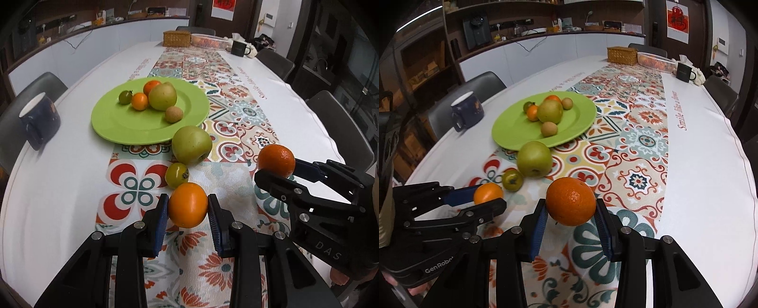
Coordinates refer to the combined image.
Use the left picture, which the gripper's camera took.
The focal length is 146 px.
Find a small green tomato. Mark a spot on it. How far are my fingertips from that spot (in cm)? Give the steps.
Where the fingertips would meet: pixel (187, 198), depth ≈ 13.1 cm
Small green tomato: pixel (176, 175), depth ≈ 15.3 cm
Ahead = object depth - fingertip depth = 15.3 - 13.1 = 2.2 cm
Right of the fingertips ≈ -1.2 cm
Down from the fingertips ≈ -2.0 cm
Straight-line distance = √(ahead² + right² + down²) = √(2.2² + (-1.2)² + (-2.0)²) = 3.2 cm
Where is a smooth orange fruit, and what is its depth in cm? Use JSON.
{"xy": [188, 205], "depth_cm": 10.1}
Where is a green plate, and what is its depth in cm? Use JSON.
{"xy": [113, 123], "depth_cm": 21.2}
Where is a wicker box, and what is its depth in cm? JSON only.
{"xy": [176, 37], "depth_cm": 60.1}
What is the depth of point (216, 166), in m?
0.193
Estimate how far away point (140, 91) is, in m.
0.278
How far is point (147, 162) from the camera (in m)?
0.187
